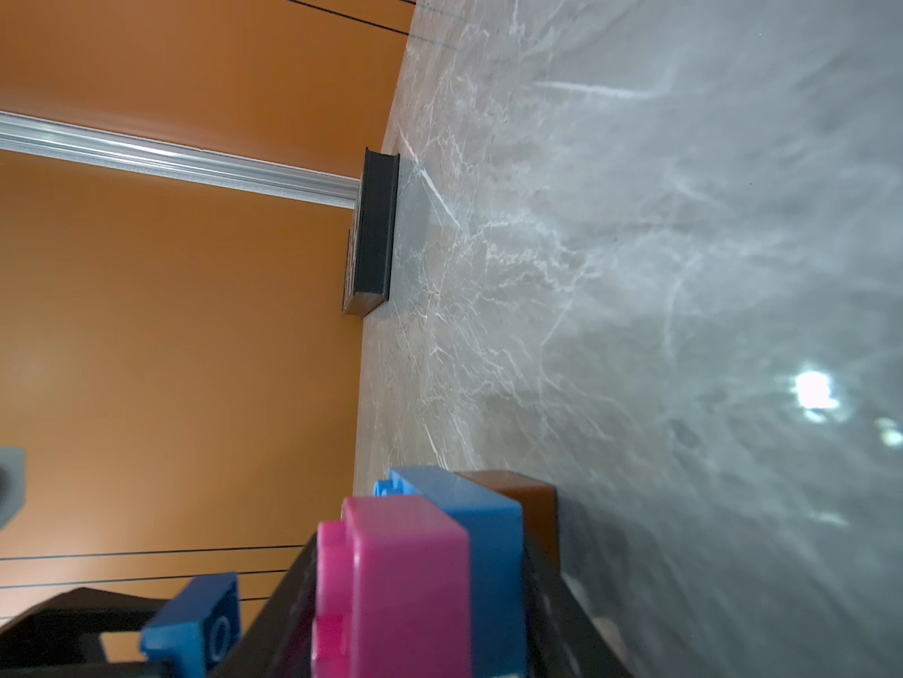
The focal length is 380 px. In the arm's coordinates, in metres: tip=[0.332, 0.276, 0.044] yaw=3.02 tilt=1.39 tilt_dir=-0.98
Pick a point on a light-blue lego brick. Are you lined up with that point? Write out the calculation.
Light-blue lego brick: pixel (489, 514)
Spot straight below the gripper: (541, 547)
Error right in the image ≈ 0.019 m (as if seen from straight overhead; perspective puts the point's pixel left of the landing spot)
Error up in the image ≈ 0.008 m
Image right, in the arm's axes = (cos(yaw), sin(yaw)) = (cos(3.02), sin(3.02)) = (-0.993, 0.121)
Image up, in the arm's axes = (-sin(yaw), cos(yaw)) = (-0.121, -0.993)
Move = error right × image right + error up × image up = 0.019 × (-0.993, 0.121) + 0.008 × (-0.121, -0.993) = (-0.020, -0.006) m
New position = tip + move = (0.332, 0.276) + (-0.020, -0.006) = (0.312, 0.270) m
Length of the move = √((-0.020)² + (-0.006)²) = 0.021 m
Lined up (within 0.02 m)? 0.021 ≥ 0.02, so no
